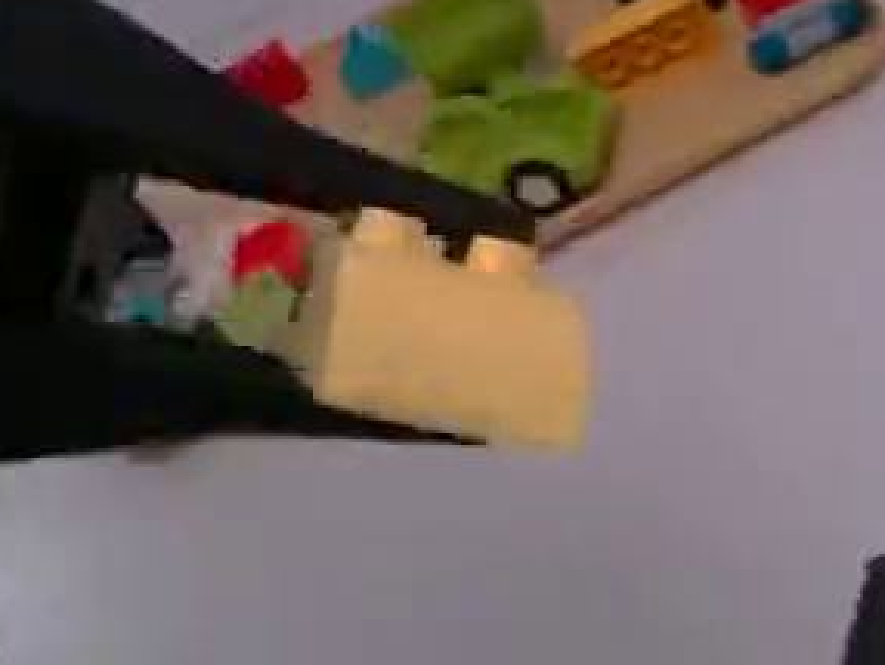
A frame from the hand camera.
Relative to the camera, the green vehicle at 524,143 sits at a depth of 0.51 m.
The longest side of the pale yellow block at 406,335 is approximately 0.04 m.
